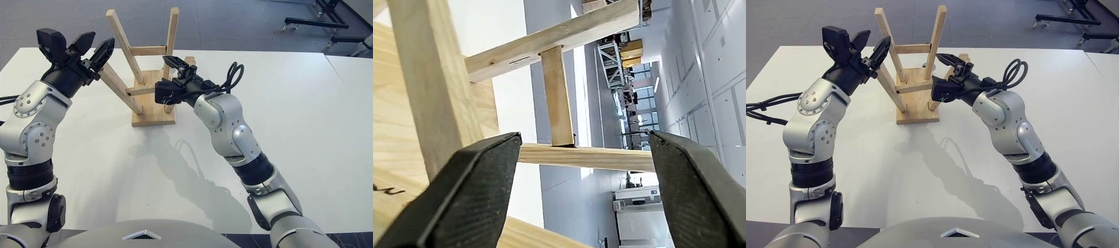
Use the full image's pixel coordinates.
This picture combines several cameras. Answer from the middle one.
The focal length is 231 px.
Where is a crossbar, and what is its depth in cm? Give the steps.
Pixel: (586, 156)
Edge pixels: (586, 167), (587, 147)
Apparent size = √((587 − 586)² + (167 − 147)²) = 20 px
Physical size ≈ 2.1 cm
Depth = focal length × physical size ÷ apparent size = 231 × 2.1 ÷ 20 = 24.3 cm
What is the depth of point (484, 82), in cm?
31.1
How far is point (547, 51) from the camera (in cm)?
25.1
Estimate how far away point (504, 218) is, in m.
0.088
